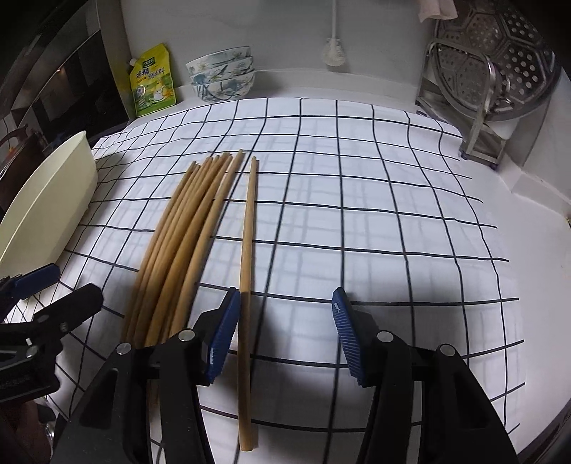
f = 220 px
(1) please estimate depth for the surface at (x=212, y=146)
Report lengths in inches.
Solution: 9.4 inches
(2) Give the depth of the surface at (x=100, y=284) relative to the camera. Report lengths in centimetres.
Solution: 13.8 centimetres
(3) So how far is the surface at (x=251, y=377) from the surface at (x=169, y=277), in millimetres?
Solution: 85 millimetres
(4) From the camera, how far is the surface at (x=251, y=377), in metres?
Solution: 0.105 metres
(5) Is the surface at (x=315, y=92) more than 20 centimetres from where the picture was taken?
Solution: yes
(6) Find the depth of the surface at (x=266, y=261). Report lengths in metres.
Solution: 0.146 metres
